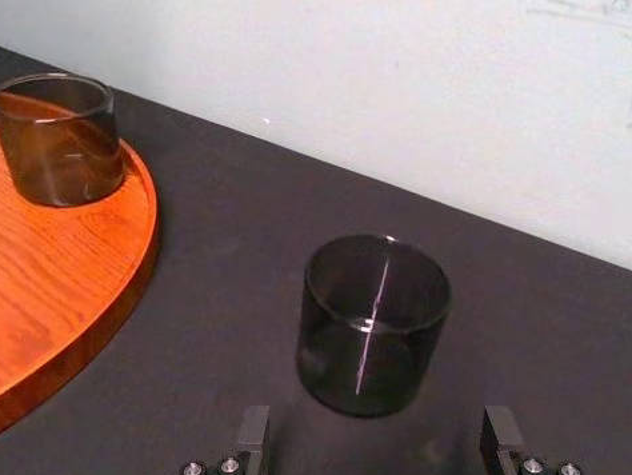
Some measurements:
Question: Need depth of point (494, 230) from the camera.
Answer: Estimated at 37.9 centimeters.

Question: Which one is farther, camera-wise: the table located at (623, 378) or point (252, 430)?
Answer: The farther one is the table located at (623, 378).

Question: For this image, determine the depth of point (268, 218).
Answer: Depth: 36.1 centimeters.

